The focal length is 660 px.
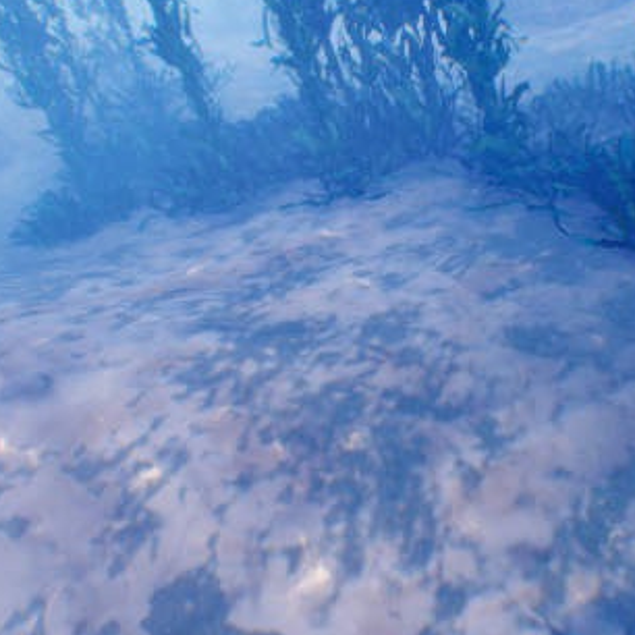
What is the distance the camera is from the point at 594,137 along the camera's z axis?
357 inches

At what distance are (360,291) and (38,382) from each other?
3.16m

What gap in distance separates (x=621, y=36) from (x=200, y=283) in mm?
10961

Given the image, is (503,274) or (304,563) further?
(503,274)

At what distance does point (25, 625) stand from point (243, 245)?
5374 mm

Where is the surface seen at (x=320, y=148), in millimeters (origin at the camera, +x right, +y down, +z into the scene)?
(88, -2482, 9577)

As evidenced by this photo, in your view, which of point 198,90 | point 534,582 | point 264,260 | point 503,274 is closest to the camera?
point 534,582

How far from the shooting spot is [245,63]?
2198 cm

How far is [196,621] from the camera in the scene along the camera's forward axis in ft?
16.4

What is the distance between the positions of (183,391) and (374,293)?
2217 mm

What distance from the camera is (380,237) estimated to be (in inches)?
331

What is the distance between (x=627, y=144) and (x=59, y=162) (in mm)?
12375

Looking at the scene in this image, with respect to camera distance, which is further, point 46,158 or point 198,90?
point 46,158

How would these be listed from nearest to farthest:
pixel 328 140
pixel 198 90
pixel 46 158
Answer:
pixel 328 140, pixel 198 90, pixel 46 158

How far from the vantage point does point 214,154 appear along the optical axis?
10741 millimetres

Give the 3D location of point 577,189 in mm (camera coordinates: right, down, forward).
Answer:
(3051, -1504, 7301)

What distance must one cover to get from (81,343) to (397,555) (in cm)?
374

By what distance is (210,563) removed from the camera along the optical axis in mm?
5200

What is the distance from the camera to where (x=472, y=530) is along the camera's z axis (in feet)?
15.7

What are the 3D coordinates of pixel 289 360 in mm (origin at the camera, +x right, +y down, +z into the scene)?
(-218, 369, 6327)

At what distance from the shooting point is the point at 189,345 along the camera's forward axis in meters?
6.70

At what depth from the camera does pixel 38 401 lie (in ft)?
20.8

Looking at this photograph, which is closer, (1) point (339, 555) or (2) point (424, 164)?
(1) point (339, 555)
